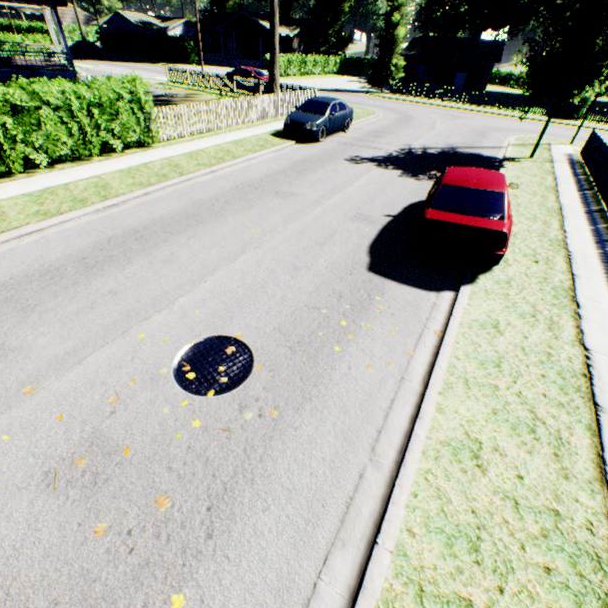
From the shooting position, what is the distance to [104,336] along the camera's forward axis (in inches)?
196

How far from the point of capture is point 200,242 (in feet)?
24.3

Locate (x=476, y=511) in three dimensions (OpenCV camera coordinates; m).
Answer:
(1.80, 2.16, 3.33)

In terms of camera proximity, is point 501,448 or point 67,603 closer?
point 67,603

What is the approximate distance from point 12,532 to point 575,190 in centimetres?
1735

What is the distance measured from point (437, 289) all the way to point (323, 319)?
269 cm

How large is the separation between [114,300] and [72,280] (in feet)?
3.69

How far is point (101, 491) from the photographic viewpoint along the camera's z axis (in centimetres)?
335

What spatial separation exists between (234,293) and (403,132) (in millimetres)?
18084

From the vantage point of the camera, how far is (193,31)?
2545 inches

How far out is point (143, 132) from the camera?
41.7ft

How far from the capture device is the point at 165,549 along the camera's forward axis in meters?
3.02

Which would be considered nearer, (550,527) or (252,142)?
(550,527)

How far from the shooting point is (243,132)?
51.8ft

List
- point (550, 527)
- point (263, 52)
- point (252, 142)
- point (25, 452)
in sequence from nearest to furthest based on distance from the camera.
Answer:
point (550, 527)
point (25, 452)
point (252, 142)
point (263, 52)

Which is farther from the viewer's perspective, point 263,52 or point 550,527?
point 263,52

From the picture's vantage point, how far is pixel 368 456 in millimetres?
3825

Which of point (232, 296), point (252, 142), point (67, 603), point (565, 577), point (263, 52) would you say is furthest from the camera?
point (263, 52)

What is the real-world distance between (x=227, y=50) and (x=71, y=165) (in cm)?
6034

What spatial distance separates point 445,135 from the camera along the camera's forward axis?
63.2 feet

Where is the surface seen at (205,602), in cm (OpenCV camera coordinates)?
(-84, 255, 276)

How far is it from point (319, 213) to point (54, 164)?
922 centimetres

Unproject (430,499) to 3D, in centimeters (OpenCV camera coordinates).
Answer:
(135, 207, 339)
